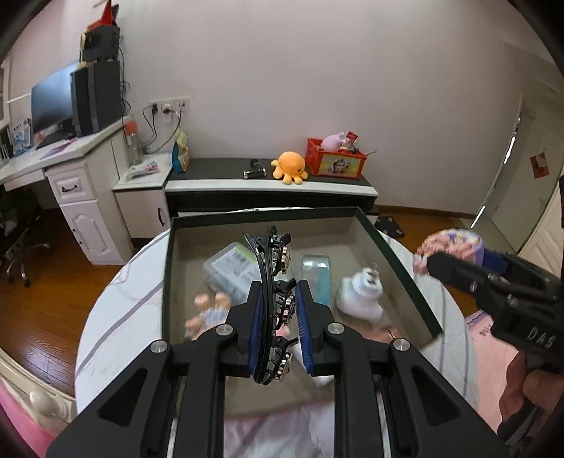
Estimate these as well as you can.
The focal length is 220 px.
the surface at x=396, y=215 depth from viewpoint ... 178.6 centimeters
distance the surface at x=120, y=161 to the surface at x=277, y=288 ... 123.2 centimeters
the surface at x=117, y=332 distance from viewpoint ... 18.1 centimeters
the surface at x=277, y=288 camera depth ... 11.5 centimeters
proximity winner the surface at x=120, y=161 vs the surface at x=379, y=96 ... the surface at x=120, y=161
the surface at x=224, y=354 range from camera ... 6.8 centimeters
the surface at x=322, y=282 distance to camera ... 21.9 centimeters
